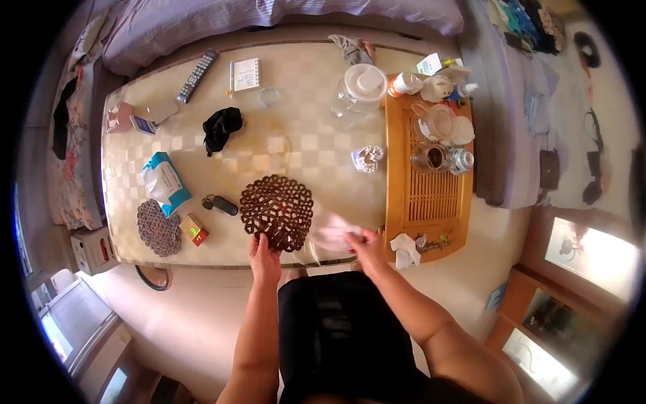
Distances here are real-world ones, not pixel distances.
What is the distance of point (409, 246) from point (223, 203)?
54.0 centimetres

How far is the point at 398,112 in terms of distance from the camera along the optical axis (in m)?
0.500

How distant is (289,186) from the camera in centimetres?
54.1

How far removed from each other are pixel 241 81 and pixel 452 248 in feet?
2.781

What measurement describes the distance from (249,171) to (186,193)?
20.9 centimetres

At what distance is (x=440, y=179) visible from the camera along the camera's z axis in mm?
557

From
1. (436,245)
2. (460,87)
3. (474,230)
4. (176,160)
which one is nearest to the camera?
(460,87)

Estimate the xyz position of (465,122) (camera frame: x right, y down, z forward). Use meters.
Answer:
(0.356, -0.198, 0.439)

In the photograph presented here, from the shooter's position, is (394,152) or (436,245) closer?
(394,152)

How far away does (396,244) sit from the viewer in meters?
0.547

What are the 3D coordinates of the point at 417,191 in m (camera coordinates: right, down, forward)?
(0.244, -0.015, 0.548)

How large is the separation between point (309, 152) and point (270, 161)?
0.351 feet

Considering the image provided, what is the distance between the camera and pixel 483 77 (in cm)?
82.6

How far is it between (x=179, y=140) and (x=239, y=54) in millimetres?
315

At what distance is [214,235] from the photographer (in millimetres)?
539

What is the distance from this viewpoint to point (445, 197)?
570 millimetres

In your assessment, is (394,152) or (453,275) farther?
(453,275)

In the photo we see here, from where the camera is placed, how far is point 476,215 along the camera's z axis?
1264 millimetres

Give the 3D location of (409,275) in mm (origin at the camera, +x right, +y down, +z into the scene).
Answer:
(551, 553, 1303)

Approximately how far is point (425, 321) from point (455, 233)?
0.378 m

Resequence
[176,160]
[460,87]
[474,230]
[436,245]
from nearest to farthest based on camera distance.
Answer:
[460,87]
[176,160]
[436,245]
[474,230]

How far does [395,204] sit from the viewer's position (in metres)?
0.543

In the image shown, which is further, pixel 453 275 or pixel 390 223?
pixel 453 275
